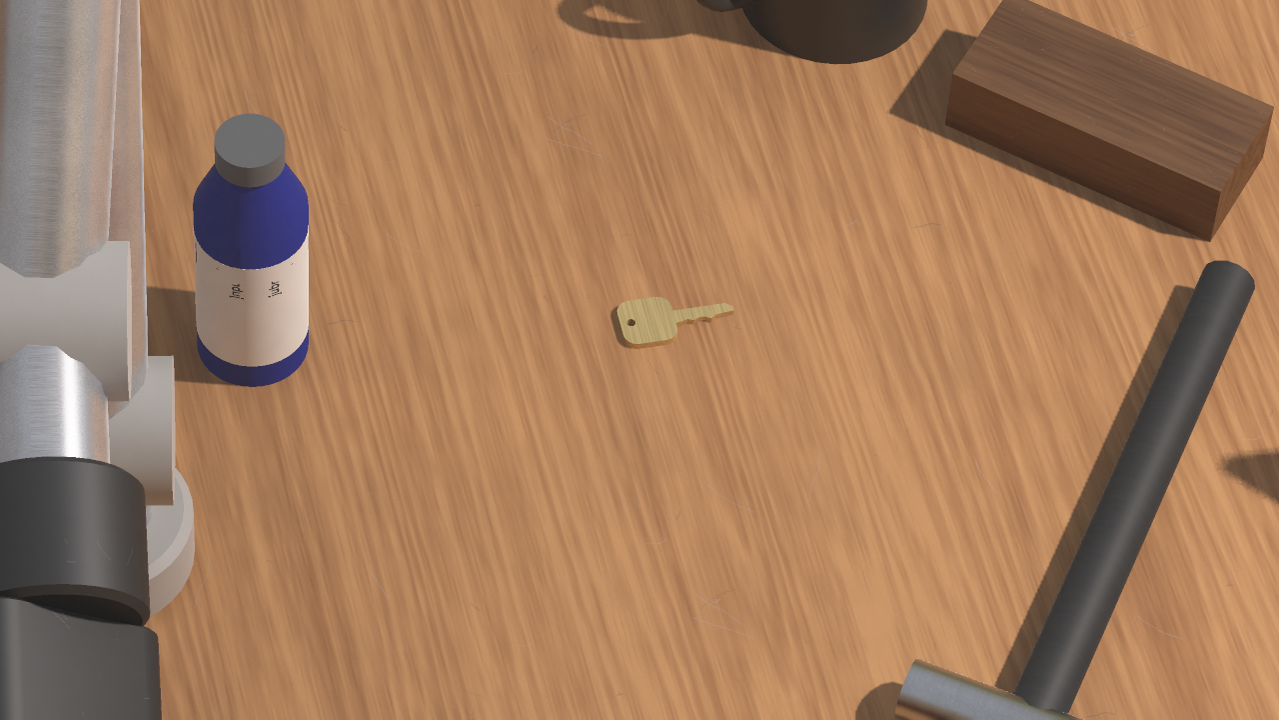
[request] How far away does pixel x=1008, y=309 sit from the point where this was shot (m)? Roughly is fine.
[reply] 2.4
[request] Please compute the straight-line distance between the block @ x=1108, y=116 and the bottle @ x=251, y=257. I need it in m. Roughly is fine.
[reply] 0.4
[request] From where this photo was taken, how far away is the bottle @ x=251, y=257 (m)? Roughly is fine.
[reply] 2.3
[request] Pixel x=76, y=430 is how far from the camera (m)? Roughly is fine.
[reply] 2.0
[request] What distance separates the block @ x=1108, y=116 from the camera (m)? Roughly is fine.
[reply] 2.4
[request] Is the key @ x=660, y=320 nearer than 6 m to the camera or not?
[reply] Yes.
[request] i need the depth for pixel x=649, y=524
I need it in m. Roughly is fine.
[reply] 2.3
